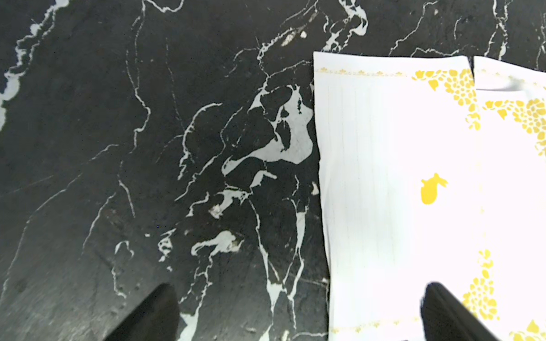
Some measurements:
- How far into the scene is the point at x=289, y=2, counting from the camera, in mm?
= 163
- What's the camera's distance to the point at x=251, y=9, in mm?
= 159
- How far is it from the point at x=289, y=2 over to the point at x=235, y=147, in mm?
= 82
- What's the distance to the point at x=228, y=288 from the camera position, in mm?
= 155
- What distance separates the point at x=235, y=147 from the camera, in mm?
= 156
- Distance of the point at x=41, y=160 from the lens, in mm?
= 143
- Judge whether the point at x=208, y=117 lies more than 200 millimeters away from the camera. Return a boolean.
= false
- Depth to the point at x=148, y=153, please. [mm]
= 150
